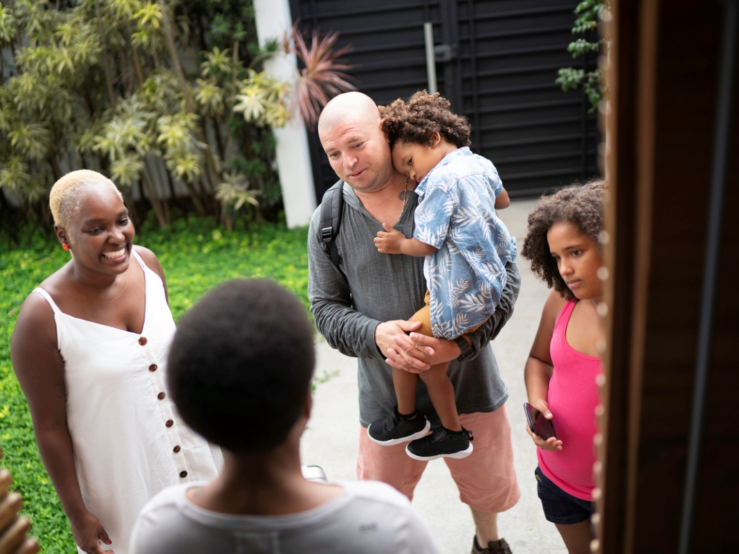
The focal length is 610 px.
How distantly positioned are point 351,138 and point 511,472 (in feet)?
4.61

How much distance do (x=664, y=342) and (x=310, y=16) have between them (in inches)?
280

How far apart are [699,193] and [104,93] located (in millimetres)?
7564

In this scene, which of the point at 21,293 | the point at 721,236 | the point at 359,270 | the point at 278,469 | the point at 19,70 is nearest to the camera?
the point at 721,236

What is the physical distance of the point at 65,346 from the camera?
1.67 meters

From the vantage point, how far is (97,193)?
1.77 meters

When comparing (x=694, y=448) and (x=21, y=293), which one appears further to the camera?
(x=21, y=293)

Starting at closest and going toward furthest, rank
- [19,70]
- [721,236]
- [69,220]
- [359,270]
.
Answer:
1. [721,236]
2. [69,220]
3. [359,270]
4. [19,70]

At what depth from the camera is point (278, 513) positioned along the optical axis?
2.77 ft

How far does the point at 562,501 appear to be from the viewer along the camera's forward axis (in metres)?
1.89

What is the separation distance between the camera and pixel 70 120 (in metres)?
6.98

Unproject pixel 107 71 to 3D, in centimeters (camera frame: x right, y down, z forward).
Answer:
(-287, -225, 657)

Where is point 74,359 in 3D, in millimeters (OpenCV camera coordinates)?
(-834, 235, 1694)

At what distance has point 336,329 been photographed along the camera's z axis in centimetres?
206

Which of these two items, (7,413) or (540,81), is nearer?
(7,413)

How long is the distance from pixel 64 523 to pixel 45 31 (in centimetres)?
550

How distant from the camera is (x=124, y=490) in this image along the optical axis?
1.83 meters

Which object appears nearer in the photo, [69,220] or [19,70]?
[69,220]

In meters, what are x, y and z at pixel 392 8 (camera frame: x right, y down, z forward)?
(0.26, -3.07, 6.95)

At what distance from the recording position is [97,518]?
1.86 m

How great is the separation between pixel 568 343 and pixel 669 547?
1169 mm

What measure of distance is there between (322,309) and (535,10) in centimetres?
619

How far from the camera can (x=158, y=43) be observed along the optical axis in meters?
6.44
